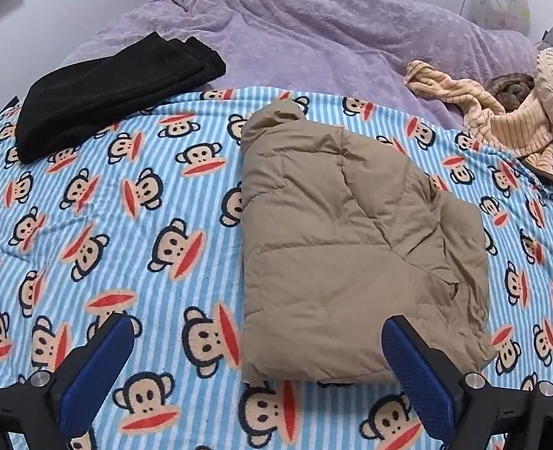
The monkey-print blanket at (x=70, y=210) and the folded tan jacket at (x=354, y=248) are 41.4 centimeters apart.
Relative to the camera, the monkey-print blanket at (x=70, y=210) sits at a depth of 38.5 centimeters.
The distance between the lens and the spot at pixel (x=206, y=146) is 47.2 centimeters.
In this photo, of the folded tan jacket at (x=354, y=248) and the spot at pixel (x=401, y=128), the one closer to the camera is the folded tan jacket at (x=354, y=248).
The vector from the spot at pixel (x=206, y=146) to the spot at pixel (x=469, y=334) has a length of 46.0 centimeters.
The spot at pixel (x=131, y=65) sits 55.4 centimeters from the camera.
